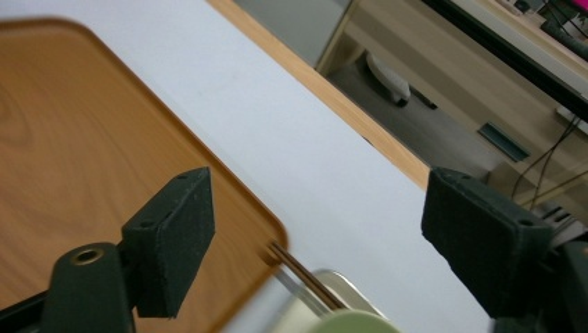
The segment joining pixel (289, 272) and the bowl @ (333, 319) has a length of 8.1 centimeters.
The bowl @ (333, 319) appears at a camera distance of 20.6 centimeters.
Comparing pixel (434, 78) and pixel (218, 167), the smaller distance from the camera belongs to pixel (218, 167).
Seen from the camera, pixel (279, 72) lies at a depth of 47.9 centimeters.
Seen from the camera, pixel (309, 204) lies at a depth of 34.1 centimeters.
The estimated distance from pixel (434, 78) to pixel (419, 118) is 60.5 centimeters.
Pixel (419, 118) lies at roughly 189.2 centimeters from the camera.
